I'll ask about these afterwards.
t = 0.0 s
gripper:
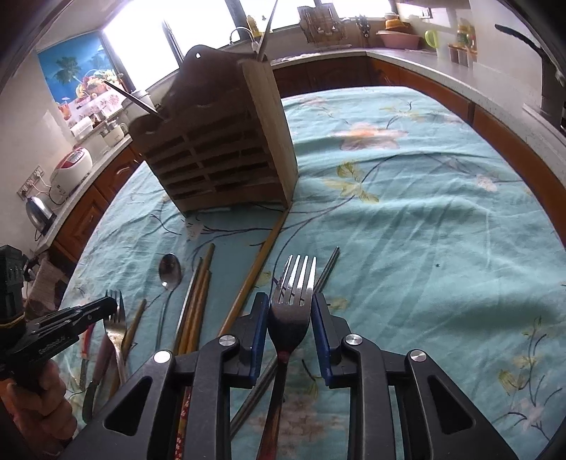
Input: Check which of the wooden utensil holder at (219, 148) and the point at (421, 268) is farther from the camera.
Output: wooden utensil holder at (219, 148)
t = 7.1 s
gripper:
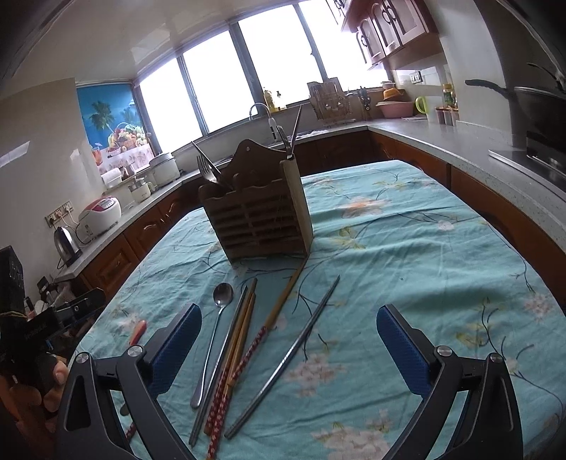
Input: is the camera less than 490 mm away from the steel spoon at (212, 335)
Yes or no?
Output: Yes
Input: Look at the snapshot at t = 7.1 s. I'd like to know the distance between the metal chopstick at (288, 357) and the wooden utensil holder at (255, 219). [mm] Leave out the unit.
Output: 181
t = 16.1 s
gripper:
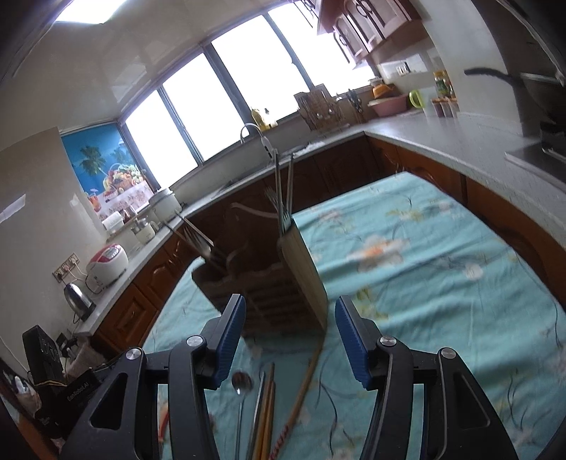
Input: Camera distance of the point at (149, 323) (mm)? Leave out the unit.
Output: 934
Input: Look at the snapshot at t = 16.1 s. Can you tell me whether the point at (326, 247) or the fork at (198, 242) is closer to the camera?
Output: fork at (198, 242)
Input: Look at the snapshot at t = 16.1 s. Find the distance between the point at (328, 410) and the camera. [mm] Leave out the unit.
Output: 167
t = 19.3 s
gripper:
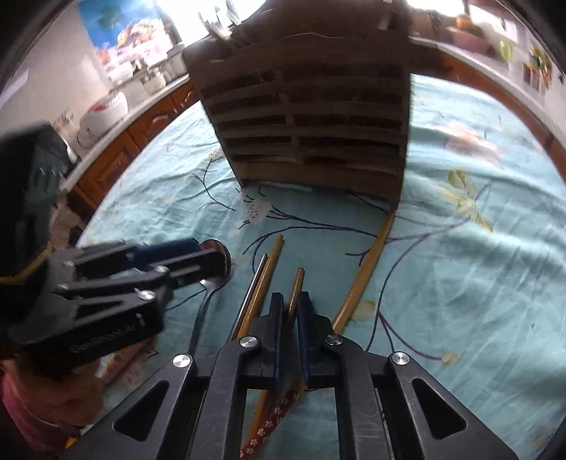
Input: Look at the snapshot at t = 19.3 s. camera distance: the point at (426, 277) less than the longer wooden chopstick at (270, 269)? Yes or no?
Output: Yes
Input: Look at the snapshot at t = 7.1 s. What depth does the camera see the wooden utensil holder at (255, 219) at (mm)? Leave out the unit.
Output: 291
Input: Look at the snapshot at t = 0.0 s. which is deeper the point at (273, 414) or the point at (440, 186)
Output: point at (440, 186)
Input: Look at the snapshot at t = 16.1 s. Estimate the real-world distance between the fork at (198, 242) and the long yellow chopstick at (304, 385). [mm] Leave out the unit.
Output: 233
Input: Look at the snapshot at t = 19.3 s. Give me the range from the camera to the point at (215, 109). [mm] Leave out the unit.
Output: 123
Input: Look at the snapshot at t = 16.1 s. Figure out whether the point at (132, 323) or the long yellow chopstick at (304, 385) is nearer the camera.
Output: long yellow chopstick at (304, 385)
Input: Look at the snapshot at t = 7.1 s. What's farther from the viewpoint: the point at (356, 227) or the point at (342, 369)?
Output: point at (356, 227)
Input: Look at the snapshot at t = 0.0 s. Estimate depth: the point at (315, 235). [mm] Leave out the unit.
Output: 168
